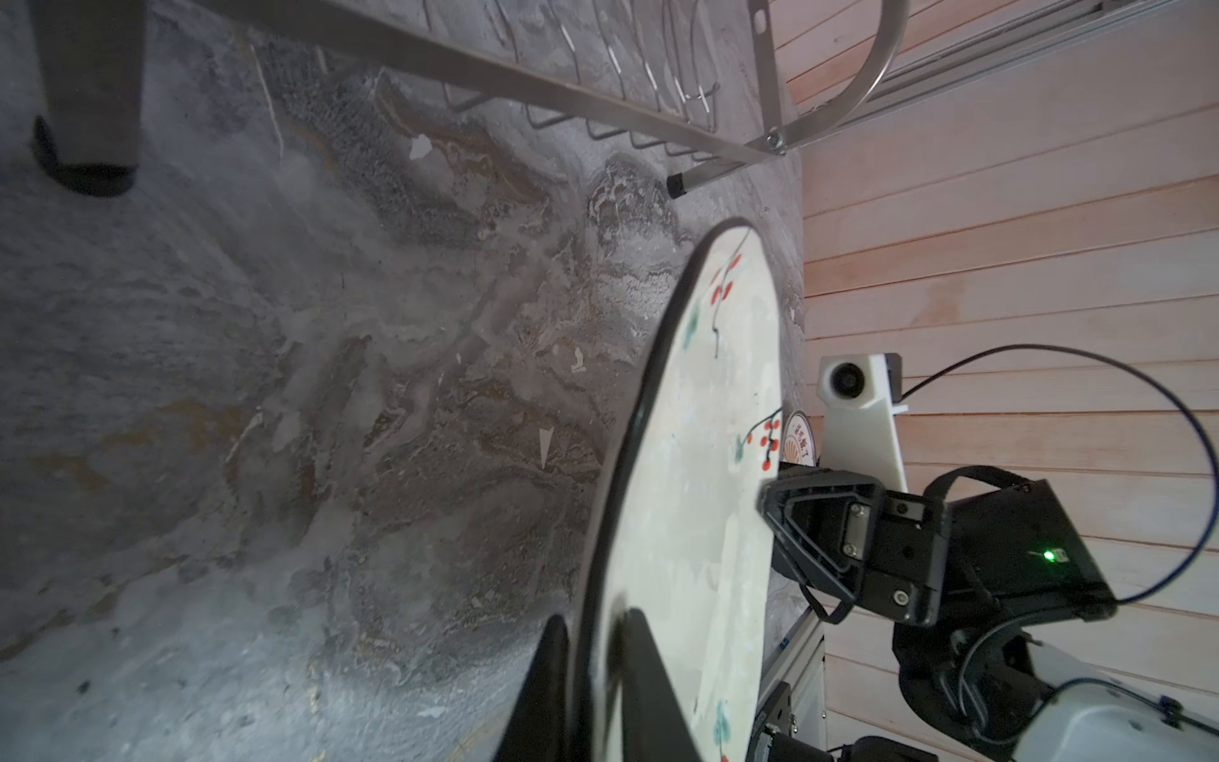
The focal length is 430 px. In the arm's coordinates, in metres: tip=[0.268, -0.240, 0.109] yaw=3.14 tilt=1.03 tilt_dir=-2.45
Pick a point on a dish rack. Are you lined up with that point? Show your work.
Dish rack: at (611, 65)
Spot straight below the gripper: (393, 561)
Error right in the picture ≈ 0.120 m
Error up in the picture ≈ 0.260 m
Picture right, in the arm's axes = (cos(yaw), sin(yaw)) = (cos(3.14), sin(3.14)) = (-1.000, 0.002)
Picture up, in the arm's axes = (-sin(yaw), cos(yaw)) = (-0.002, -1.000)
Move = error right × picture right + error up × picture up = 0.120 × (-1.000, 0.002) + 0.260 × (-0.002, -1.000) = (-0.121, -0.260) m
Target = tip + move = (0.268, -0.240) + (-0.121, -0.260) = (0.147, -0.500) m
Length of the move = √((-0.121)² + (-0.260)²) = 0.287 m
Lined up (within 0.02 m)? 0.287 ≥ 0.02, so no
